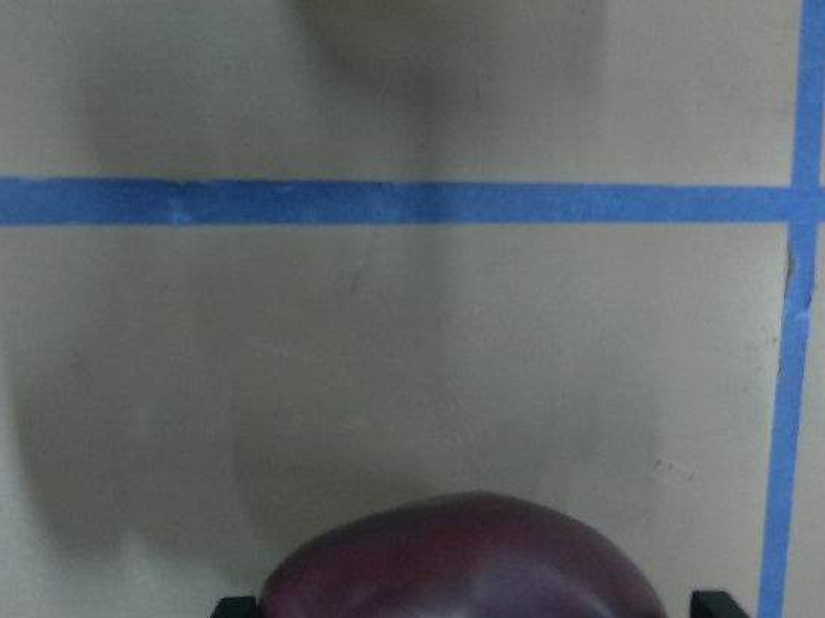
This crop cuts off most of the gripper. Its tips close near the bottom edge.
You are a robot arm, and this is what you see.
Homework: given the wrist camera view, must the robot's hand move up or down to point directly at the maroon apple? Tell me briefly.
Direction: up.
